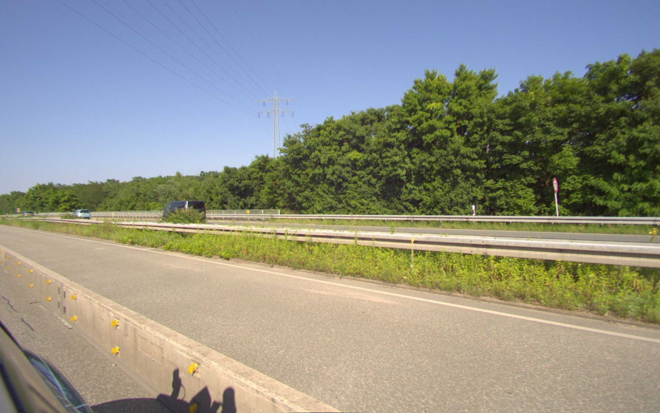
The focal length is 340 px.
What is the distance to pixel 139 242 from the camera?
14649mm

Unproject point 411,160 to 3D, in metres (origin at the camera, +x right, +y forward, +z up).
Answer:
(6.54, 25.87, 3.25)

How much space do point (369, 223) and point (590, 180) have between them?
42.9ft

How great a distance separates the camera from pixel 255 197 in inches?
1639

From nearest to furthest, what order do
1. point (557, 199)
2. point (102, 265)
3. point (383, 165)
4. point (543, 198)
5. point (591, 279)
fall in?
point (591, 279), point (102, 265), point (557, 199), point (543, 198), point (383, 165)

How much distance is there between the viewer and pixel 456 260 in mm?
6851

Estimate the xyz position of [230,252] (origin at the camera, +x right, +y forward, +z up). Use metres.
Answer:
(-2.84, 10.29, -1.38)

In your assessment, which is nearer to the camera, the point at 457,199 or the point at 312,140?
the point at 457,199

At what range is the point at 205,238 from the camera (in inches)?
466

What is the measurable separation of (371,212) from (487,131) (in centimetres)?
1035

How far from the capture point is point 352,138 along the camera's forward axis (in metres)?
29.4

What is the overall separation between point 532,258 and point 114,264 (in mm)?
10379

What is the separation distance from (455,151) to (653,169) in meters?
9.88

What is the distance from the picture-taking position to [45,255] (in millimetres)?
12129

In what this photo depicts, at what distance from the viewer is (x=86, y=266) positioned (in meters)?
9.38

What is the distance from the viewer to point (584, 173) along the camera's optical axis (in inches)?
770

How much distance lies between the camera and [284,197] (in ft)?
133

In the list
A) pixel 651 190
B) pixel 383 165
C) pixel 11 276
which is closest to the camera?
pixel 11 276

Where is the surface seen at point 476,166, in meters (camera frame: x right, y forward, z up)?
(9.76, 22.12, 2.44)

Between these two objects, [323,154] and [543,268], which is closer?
[543,268]

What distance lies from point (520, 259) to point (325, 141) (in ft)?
82.0

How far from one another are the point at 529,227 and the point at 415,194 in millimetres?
8511

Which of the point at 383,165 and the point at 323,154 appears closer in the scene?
the point at 383,165
